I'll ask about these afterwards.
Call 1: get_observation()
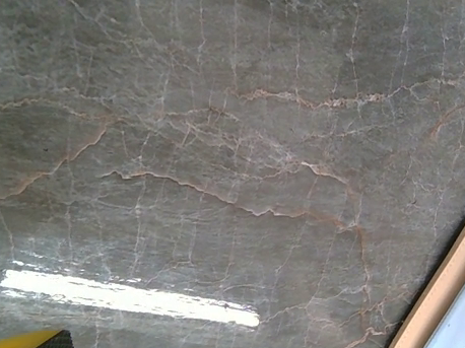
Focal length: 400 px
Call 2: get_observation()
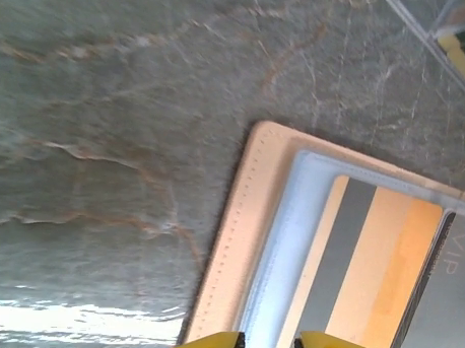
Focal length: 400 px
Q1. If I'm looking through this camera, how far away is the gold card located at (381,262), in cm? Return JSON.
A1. {"value_cm": 15}

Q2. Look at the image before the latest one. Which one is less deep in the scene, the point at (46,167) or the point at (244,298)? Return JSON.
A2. {"value": "point at (46,167)"}

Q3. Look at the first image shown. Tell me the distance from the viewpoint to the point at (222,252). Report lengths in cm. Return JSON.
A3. {"value_cm": 15}

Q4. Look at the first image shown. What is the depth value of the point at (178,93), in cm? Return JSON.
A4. {"value_cm": 13}

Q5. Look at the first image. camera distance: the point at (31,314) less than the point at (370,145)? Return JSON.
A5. {"value": true}

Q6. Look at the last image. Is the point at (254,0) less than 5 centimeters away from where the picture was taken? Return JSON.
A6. {"value": false}

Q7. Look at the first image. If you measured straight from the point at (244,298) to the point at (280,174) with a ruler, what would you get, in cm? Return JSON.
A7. {"value_cm": 5}

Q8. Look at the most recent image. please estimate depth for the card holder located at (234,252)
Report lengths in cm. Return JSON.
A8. {"value_cm": 13}

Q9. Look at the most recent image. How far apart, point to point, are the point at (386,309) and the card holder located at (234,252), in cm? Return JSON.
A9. {"value_cm": 7}

